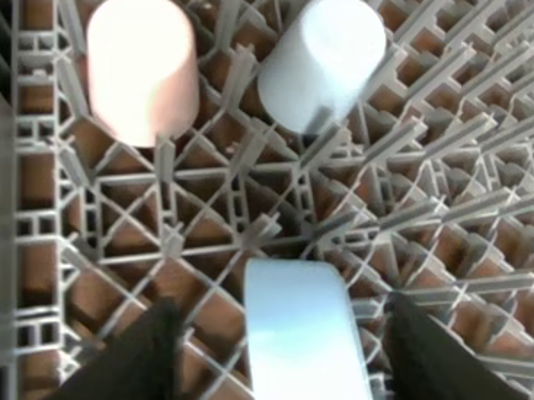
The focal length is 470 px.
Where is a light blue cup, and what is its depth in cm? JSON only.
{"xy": [322, 60], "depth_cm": 29.7}
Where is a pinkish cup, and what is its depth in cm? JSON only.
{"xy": [143, 67], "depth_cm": 25.5}
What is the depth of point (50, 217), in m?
0.31
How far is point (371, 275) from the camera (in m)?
0.34
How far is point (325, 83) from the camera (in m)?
0.30
